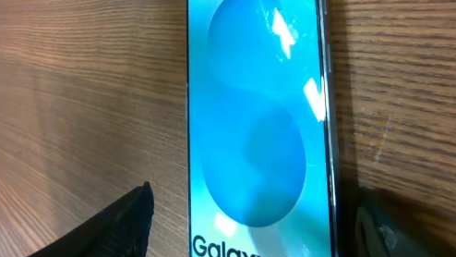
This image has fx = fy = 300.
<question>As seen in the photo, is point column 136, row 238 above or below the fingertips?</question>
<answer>below</answer>
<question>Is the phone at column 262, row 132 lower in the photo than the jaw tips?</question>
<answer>no</answer>
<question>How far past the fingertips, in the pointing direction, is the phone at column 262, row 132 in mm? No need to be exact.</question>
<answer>around 23 mm</answer>
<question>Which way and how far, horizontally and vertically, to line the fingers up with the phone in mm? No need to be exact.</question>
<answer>right 3 mm; up 11 mm</answer>
